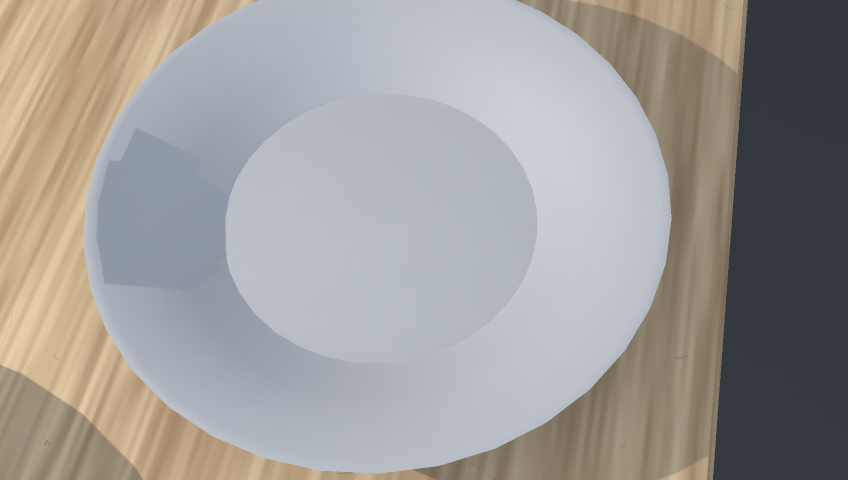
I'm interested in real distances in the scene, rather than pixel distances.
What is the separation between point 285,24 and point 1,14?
11.2 cm

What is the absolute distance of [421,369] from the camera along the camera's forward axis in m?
0.29

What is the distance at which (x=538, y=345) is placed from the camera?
282 mm

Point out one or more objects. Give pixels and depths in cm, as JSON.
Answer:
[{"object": "plate", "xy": [377, 228], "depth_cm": 31.2}]

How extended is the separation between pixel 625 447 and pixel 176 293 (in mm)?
136

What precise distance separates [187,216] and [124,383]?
54mm

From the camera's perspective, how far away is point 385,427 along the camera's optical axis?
26.8cm

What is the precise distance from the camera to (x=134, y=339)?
277mm

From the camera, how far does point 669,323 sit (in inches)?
11.73

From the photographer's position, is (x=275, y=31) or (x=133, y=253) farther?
(x=275, y=31)

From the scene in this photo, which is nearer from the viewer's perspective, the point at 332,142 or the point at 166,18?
the point at 332,142

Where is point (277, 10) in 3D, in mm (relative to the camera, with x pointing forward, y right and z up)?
(338, -49, 77)

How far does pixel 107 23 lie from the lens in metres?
0.36

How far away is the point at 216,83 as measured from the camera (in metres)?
0.33

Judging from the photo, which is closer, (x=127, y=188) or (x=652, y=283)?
(x=652, y=283)

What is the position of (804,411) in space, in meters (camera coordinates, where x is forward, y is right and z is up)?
(1.073, 0.407, -0.183)

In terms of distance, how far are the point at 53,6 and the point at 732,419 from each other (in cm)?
88.7

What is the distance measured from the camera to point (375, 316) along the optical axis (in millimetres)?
297
